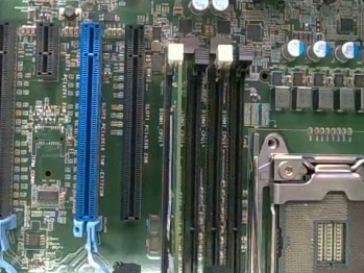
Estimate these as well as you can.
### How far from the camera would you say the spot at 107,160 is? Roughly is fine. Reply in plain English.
Roughly 20 centimetres from the viewpoint.

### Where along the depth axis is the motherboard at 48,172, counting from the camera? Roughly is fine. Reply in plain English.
The motherboard at 48,172 sits about 19 centimetres away.

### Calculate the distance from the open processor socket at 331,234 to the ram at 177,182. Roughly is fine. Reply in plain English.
Roughly 8 centimetres in a straight line.

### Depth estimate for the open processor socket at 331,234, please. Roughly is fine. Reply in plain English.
It's roughly 20 centimetres from the lens.

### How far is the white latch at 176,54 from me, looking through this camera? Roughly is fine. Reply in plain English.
Roughly 18 centimetres.

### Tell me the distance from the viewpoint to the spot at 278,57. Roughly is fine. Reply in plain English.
The spot at 278,57 sits about 20 centimetres away.

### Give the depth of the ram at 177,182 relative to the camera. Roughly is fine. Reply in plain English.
Maybe 20 centimetres.

